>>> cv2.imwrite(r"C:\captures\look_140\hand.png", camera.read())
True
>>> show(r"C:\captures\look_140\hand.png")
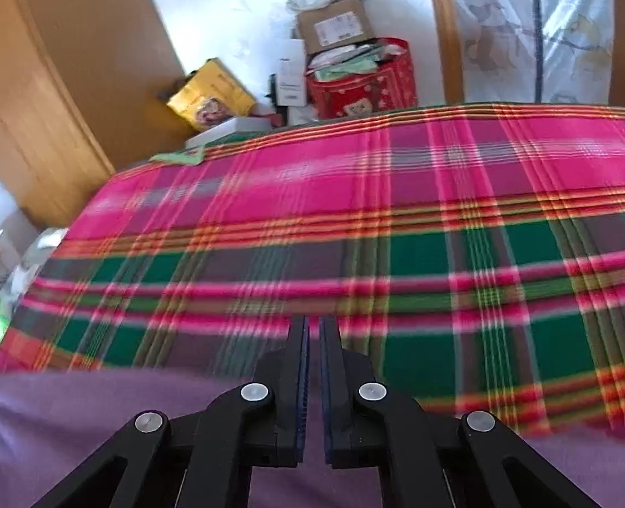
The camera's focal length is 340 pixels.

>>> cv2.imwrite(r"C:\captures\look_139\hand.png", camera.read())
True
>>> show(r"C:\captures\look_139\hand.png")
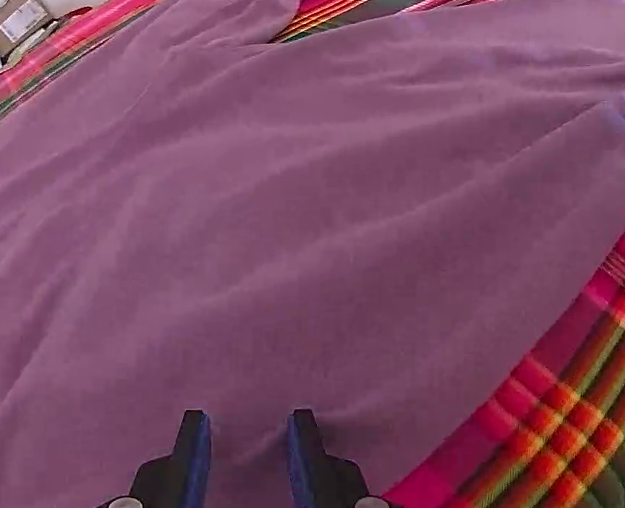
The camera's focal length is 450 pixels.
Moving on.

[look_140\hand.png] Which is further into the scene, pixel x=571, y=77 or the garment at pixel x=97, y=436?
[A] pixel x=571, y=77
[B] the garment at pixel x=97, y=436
A
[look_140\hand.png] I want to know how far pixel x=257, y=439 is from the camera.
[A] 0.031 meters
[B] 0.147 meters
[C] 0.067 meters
C
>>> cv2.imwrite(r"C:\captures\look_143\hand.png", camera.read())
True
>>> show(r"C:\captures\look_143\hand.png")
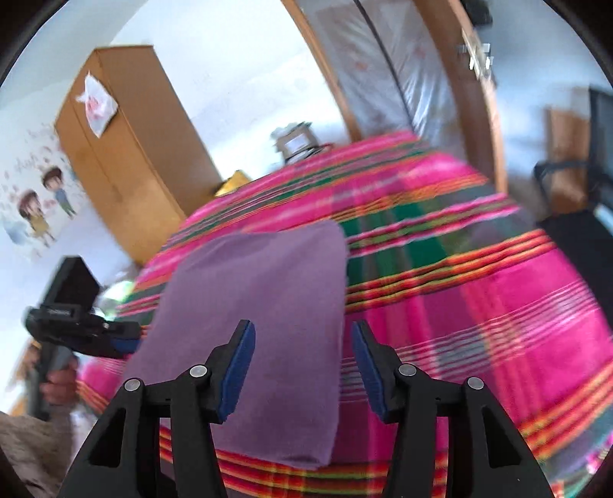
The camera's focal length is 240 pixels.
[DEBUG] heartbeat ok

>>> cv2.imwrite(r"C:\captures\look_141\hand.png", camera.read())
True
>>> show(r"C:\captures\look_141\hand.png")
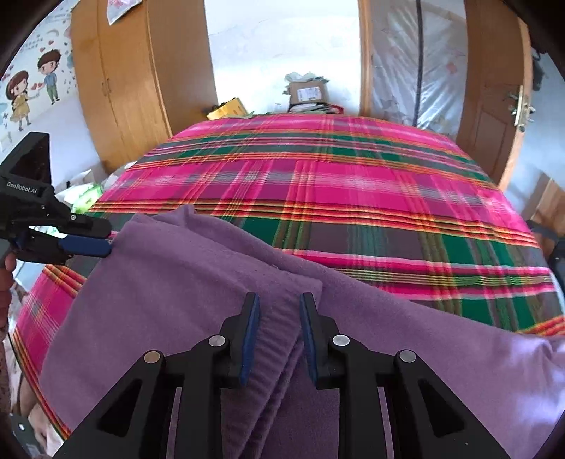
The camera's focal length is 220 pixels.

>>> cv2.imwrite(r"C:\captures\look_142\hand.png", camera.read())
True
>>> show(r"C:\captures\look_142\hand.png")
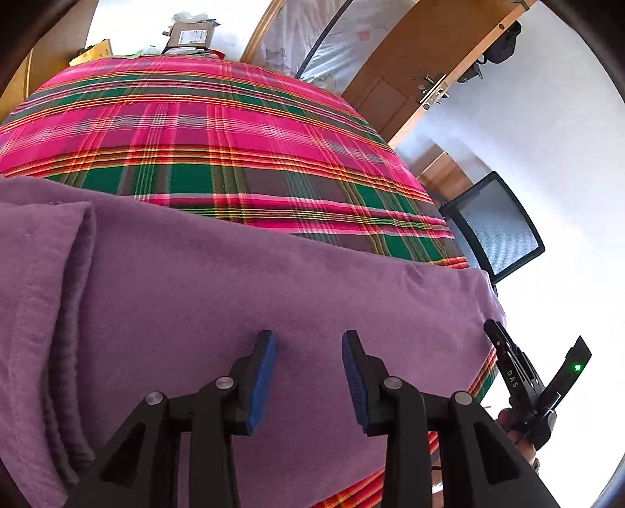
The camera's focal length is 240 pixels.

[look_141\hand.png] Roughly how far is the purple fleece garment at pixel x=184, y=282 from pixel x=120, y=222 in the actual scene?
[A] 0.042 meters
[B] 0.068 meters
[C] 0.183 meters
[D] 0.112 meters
C
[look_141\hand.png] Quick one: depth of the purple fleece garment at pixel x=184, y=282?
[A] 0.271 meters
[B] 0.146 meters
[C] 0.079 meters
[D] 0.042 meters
B
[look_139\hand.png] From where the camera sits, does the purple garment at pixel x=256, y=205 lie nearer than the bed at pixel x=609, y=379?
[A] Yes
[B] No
B
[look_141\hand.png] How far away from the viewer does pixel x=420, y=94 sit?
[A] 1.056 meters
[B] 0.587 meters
A
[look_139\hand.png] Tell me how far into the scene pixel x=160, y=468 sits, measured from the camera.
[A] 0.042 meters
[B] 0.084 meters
B
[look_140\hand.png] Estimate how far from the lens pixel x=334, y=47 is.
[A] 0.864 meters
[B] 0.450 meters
A
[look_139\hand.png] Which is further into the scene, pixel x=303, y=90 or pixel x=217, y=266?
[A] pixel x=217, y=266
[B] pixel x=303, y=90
B
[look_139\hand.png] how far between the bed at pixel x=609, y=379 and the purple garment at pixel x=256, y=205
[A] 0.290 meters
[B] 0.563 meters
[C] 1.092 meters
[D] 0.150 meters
D
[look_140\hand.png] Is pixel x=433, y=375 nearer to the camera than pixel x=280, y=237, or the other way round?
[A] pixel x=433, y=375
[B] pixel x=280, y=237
A
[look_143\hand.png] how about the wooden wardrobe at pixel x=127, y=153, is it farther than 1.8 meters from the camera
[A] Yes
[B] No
B
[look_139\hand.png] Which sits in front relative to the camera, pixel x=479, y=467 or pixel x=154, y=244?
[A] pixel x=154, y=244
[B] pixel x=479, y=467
B
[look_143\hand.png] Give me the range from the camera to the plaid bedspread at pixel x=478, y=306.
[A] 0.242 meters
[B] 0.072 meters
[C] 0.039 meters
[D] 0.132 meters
D
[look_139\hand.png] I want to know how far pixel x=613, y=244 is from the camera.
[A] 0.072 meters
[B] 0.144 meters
B
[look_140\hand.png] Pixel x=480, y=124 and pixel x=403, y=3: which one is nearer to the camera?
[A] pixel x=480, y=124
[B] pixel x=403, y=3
A
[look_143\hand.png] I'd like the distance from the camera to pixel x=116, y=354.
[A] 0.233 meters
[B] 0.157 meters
A
